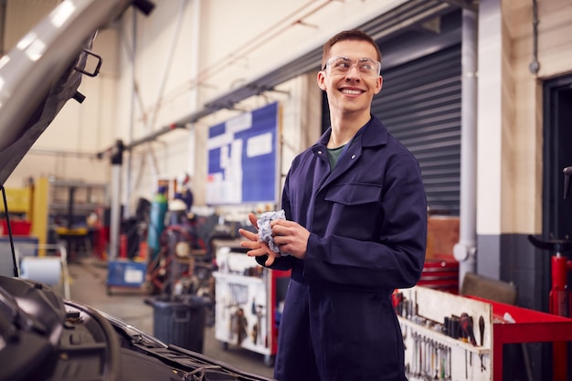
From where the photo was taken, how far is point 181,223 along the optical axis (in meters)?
7.30

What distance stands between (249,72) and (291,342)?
21.0ft

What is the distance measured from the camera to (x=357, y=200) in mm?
1314

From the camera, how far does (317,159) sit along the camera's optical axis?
1513mm

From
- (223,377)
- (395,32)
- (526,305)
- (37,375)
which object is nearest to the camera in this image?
(37,375)

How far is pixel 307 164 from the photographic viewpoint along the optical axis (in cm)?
155

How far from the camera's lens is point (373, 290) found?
1.29 metres

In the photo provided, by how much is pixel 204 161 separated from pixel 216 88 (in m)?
1.39

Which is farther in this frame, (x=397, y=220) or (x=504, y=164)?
(x=504, y=164)

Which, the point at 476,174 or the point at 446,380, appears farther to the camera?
the point at 476,174

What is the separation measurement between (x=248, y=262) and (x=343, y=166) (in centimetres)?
312

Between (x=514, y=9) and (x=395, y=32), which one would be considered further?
(x=395, y=32)

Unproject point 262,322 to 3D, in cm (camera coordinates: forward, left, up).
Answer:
(415, 20, -113)

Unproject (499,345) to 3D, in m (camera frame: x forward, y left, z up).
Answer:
(2.24, -0.98, -0.71)

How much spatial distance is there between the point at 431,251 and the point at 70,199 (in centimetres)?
1155

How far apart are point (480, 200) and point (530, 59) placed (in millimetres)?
1033

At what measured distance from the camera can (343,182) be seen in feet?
4.49

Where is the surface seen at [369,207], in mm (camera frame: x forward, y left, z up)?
(1320, -226, -47)

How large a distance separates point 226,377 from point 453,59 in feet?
12.8

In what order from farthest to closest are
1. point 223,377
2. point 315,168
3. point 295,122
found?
point 295,122, point 315,168, point 223,377

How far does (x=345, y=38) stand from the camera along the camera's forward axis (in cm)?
141

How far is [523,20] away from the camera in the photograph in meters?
3.45

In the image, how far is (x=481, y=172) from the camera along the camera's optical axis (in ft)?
11.6
